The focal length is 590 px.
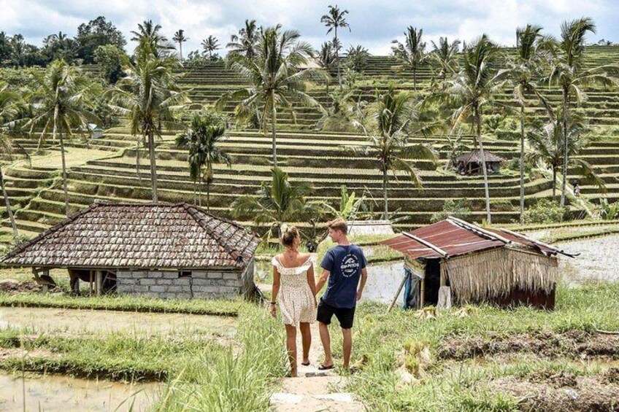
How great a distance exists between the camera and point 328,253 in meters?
5.89

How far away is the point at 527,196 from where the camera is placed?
101ft

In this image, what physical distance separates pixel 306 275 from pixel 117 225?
1051 centimetres

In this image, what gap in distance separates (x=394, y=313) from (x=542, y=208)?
19697 mm

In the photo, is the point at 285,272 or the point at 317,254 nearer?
the point at 285,272

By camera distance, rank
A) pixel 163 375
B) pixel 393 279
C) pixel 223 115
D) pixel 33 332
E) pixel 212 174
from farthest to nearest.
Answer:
1. pixel 223 115
2. pixel 212 174
3. pixel 393 279
4. pixel 33 332
5. pixel 163 375

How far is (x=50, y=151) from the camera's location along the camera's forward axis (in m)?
48.3

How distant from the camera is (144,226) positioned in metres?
15.2

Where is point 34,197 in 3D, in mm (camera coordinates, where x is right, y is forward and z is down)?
(-15987, 34406, -510)

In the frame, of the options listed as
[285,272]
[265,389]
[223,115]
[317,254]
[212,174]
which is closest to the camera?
[265,389]

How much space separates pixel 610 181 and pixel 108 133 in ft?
131

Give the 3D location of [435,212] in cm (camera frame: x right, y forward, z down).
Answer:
(618, 2902, 32)

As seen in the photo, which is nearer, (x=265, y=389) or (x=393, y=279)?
(x=265, y=389)

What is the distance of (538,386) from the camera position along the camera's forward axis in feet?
16.8

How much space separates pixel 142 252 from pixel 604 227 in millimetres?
16790

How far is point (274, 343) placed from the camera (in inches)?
245

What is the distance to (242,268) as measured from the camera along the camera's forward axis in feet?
46.2

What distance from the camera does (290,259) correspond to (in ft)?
19.4

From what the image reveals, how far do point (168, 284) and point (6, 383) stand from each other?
7.29 metres

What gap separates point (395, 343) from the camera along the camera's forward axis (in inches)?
265

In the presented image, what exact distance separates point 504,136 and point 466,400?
40.1m

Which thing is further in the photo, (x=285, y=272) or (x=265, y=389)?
(x=285, y=272)

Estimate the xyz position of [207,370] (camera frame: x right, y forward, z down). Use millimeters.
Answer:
(-875, 5082, 1417)
